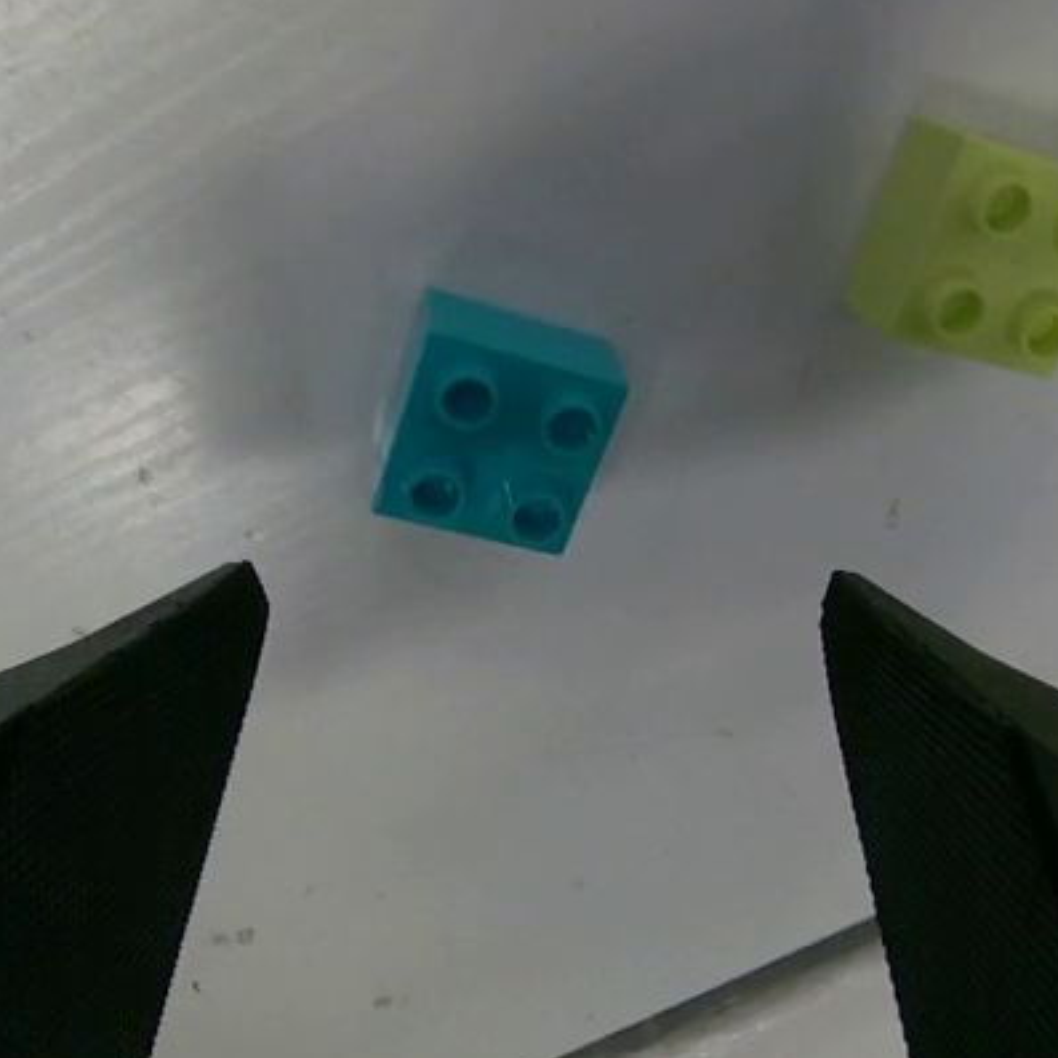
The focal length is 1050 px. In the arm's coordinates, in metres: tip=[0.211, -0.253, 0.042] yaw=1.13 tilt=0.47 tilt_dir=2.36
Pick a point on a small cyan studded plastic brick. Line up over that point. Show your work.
Small cyan studded plastic brick: at (502, 425)
Going straight down, the gripper lands at: (527, 534)
Offset right in the picture ≈ -0.003 m
Offset up in the picture ≈ 0.018 m
Picture right, in the arm's axes = (cos(yaw), sin(yaw)) = (cos(1.13), sin(1.13)) = (0.427, 0.904)
Picture up, in the arm's axes = (-sin(yaw), cos(yaw)) = (-0.904, 0.427)
Move = offset right × picture right + offset up × picture up = -0.003 × (0.427, 0.904) + 0.018 × (-0.904, 0.427) = (-0.018, 0.005) m
Goal = tip + move = (0.211, -0.253) + (-0.018, 0.005) = (0.193, -0.248) m
Length of the move = √((-0.018)² + 0.005²) = 0.019 m
Lined up before moving (within 0.02 m)? 0.019 < 0.02, so yes
